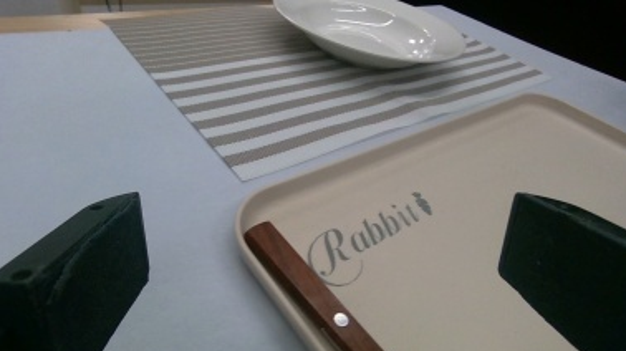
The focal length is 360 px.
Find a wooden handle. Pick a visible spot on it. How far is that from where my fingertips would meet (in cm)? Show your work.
Where the fingertips would meet: pixel (317, 205), depth ≈ 11.2 cm
Wooden handle: pixel (279, 257), depth ≈ 16.8 cm
Ahead = object depth − fingertip depth = 16.8 − 11.2 = 5.6 cm
Right of the fingertips ≈ -1.3 cm
Down from the fingertips ≈ 2.5 cm
Distance = √(ahead² + right² + down²) = √(5.6² + (-1.3)² + 2.5²) = 6.3 cm
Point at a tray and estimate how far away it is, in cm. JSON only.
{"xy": [391, 219], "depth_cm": 21.5}
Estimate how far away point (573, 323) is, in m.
0.074
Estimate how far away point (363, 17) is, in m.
0.456
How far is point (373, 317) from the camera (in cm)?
16.8
